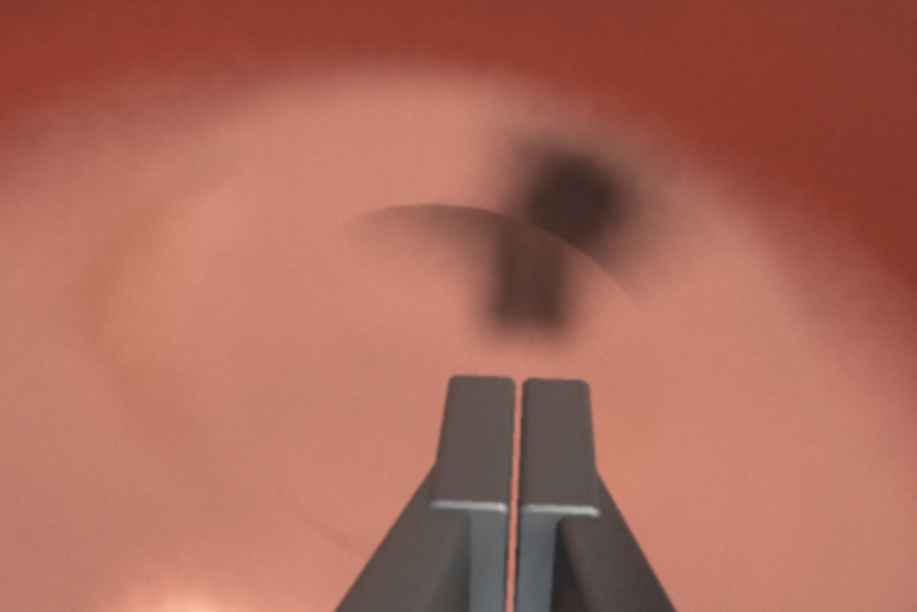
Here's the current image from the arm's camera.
Depth estimate for the bowl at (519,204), please. Reply in plain English.
The bowl lies at roughly 141 mm from the camera.
Where do I need to move, side to side and up and down, to be pointing at the surface at (288,235)? Reply in plain English.
Before approaching the surface at (288,235), the arm must first move 38 mm to the left and 21 mm up.
The surface at (58,389) sideways from the fingers: how far? Reply in plain English.
The lateral move that lines the hand up with the surface at (58,389) is 77 mm to the left.
How far off is the surface at (776,555) from the hand's fingertips? Reply in plain English.
Distance from the claw tips to the surface at (776,555) is estimated at 60 mm.
Teleop question: on the wrist feed, do I drive up or down to aim at the bowl? Reply in plain English.
In the camera picture, the vertical way to aim at the bowl is up.
